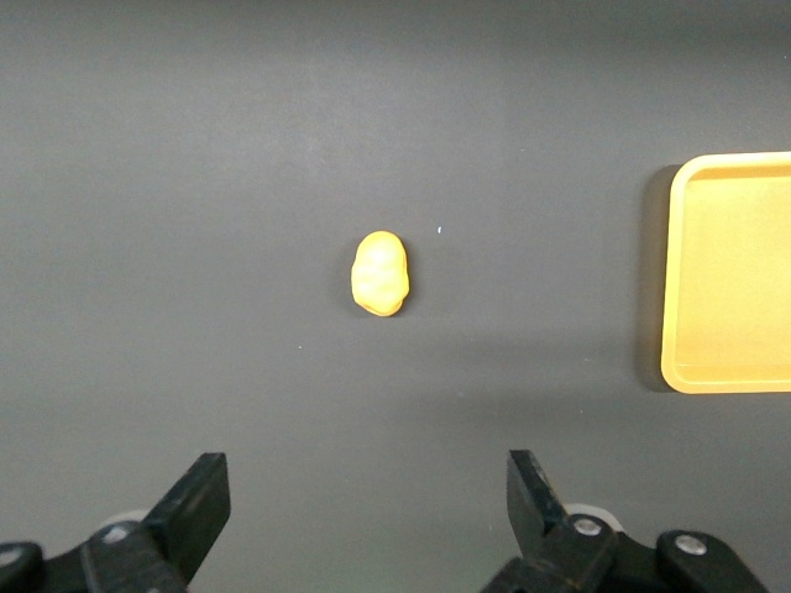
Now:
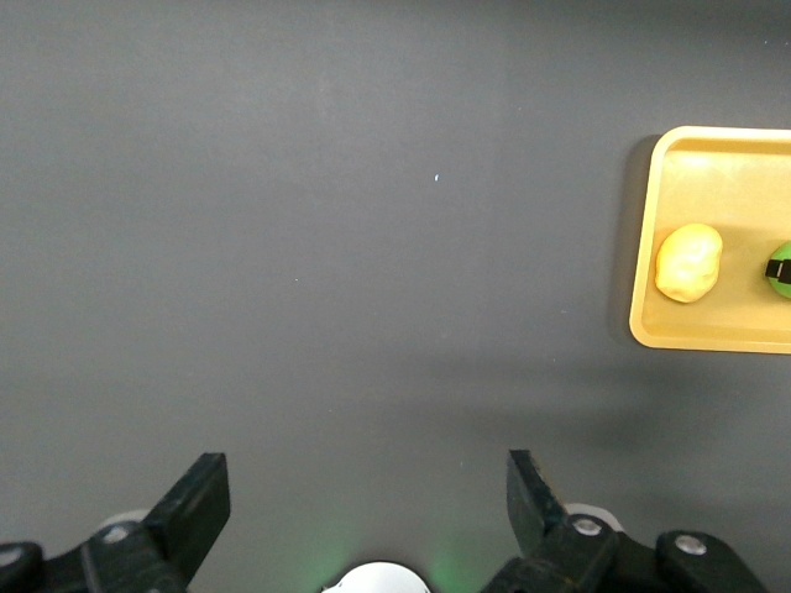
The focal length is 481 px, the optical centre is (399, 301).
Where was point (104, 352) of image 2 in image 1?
[107, 436]
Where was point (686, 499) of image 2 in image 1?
[742, 552]
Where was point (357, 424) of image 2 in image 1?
[377, 493]
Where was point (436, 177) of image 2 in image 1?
[440, 229]
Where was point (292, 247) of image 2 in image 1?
[293, 314]
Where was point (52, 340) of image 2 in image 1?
[52, 427]
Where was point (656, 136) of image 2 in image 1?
[675, 167]
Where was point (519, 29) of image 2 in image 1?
[515, 66]
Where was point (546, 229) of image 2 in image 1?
[562, 274]
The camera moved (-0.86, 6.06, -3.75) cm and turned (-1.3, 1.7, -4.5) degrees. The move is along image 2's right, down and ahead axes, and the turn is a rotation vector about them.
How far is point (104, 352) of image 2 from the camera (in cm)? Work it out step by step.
Same point in image 1: (107, 436)
Lens distortion: small
Corrected for the turn = (107, 436) rotated by (1.3, -1.7, 4.5) degrees = (79, 403)
Parallax in y = 403 − 352 = 51 px
Pixels from centre = 403 − 301 = 102 px
Depth = (focal length × move down − pixels from centre × move ahead) ÷ parallax = (481 × 6.06 − 102 × (-3.75)) ÷ 51 = (2914.86 − (-382.5)) ÷ 51 = 3297.36 ÷ 51 = 64.7 cm
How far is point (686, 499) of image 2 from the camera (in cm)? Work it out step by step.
Same point in image 1: (742, 552)
Lens distortion: small
Corrected for the turn = (742, 552) rotated by (1.3, -1.7, 4.5) degrees = (698, 558)
Parallax in y = 558 − 499 = 59 px
Pixels from centre = 558 − 301 = 257 px
Depth = (focal length × move down − pixels from centre × move ahead) ÷ parallax = (481 × 6.06 − 257 × (-3.75)) ÷ 59 = (2914.86 − (-963.75)) ÷ 59 = 3878.61 ÷ 59 = 65.7 cm
